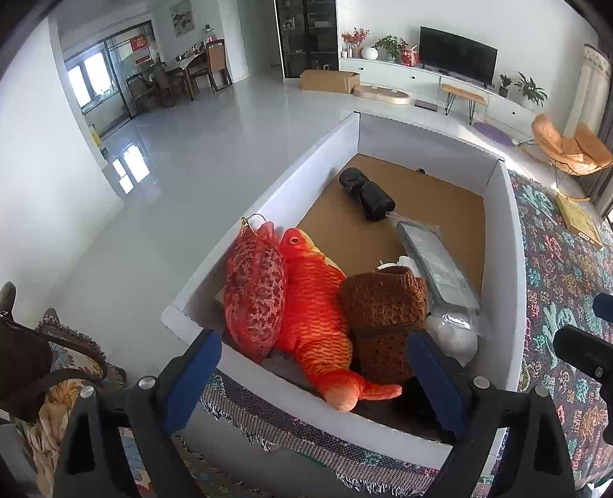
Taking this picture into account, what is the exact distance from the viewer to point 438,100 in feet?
6.70

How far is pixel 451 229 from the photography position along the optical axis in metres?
0.36

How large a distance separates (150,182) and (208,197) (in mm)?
805

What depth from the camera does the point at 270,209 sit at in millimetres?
292

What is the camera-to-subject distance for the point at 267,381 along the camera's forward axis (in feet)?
0.51

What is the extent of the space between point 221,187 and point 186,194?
0.28 m

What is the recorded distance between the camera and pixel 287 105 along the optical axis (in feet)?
7.58

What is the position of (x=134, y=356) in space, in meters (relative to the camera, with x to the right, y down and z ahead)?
(-0.858, 0.512, 0.897)

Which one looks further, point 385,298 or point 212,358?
point 385,298

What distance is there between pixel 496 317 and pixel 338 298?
17.6 cm

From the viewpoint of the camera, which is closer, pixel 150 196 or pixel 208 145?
pixel 150 196

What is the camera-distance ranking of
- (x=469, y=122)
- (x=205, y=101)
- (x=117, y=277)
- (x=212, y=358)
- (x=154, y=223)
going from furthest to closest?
1. (x=205, y=101)
2. (x=469, y=122)
3. (x=154, y=223)
4. (x=117, y=277)
5. (x=212, y=358)

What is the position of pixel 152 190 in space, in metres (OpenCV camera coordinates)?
(-1.289, -0.509, 1.709)

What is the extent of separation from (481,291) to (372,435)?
0.26m

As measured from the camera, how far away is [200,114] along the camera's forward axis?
2608 millimetres

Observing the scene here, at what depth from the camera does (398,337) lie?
184 mm

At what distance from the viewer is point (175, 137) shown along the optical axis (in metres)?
2.29

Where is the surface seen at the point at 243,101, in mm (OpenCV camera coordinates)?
(-815, -1905, 2635)

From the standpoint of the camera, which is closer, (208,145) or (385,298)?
(385,298)

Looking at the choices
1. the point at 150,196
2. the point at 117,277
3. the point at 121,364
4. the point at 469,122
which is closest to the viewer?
the point at 121,364

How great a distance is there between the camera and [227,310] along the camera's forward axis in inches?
6.84

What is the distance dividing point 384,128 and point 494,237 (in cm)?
29.3

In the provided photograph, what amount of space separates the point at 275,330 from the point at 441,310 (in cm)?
15.6
